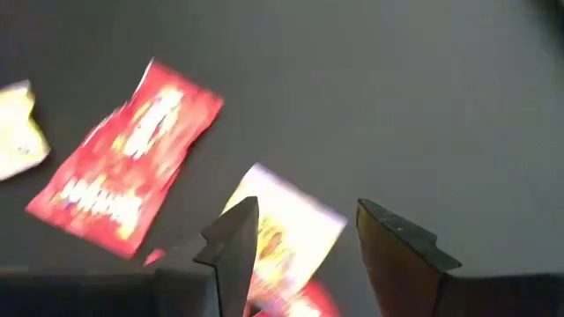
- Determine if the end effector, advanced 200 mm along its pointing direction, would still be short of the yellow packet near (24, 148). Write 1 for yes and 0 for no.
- 0
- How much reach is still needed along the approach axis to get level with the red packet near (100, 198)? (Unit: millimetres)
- Still 87 mm.
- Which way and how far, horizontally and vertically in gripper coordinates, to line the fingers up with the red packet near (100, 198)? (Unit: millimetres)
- Shift 145 mm to the left and 43 mm down.
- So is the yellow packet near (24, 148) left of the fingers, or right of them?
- The yellow packet near (24, 148)? left.
